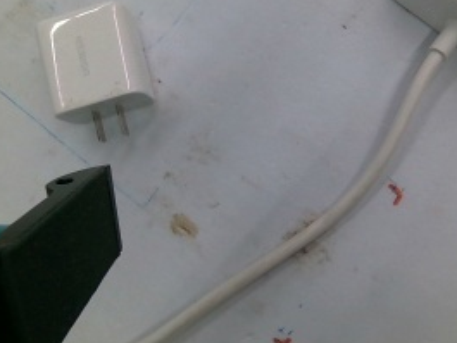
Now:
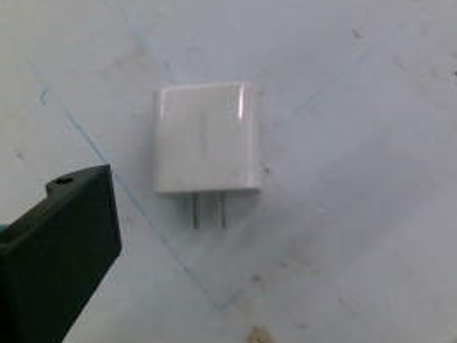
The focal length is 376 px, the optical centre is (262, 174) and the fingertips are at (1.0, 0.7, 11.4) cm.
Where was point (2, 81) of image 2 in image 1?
out of view
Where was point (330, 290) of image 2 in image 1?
[232, 171]
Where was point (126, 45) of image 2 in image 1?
out of view
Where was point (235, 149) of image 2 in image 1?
[112, 61]
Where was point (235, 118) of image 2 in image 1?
[108, 34]
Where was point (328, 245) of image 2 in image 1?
[224, 133]
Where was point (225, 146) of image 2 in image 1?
[103, 61]
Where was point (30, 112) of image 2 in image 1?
out of view
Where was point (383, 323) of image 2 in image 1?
[282, 188]
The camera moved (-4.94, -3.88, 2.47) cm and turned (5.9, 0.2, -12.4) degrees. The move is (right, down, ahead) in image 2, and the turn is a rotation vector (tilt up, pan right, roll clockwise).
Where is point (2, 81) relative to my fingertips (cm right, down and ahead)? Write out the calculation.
Match in image 1: out of view, so can't triangulate
Estimated depth ≈ 19.7 cm
Right of the camera ≈ -13.8 cm
Down from the camera ≈ -4.9 cm
From the fingertips = (right, down, depth) - fingertips = (-13.8, -4.9, 19.7) - (1.0, 0.7, 11.4) = (-14.8, -5.6, 8.3) cm
Would closing now pinch that exact spot? no
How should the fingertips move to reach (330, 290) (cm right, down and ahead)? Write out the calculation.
Match in image 1: (232, 171)
Lens distortion: small
Without the rotation = (232, 171) rotated by (-5.9, -0.2, 12.4) degrees = (228, 203)
Shift in x = 228 - 330 = -102 px
Pixels from centre = 228 - 262 = -34 px
Depth = (focal length * move right - pixels from centre * move ahead) / shift = (376 * (-4.94) - (-34) * 2.47) / (-102) = (-1857.44 - (-83.98)) / (-102) = -1773.46 / (-102) = 17.4 cm
Right of the camera = (x - centre x) * depth / focal length = (330 - 262) * 17.4 / 376 = 3.1 cm
Down from the camera = (y - centre y) * depth / focal length = (290 - 174) * 17.4 / 376 = 5.4 cm
From the fingertips = (right, down, depth) - fingertips = (3.1, 5.4, 17.4) - (1.0, 0.7, 11.4) = (2.1, 4.7, 6.0) cm
Would closing now pinch that exact spot? no
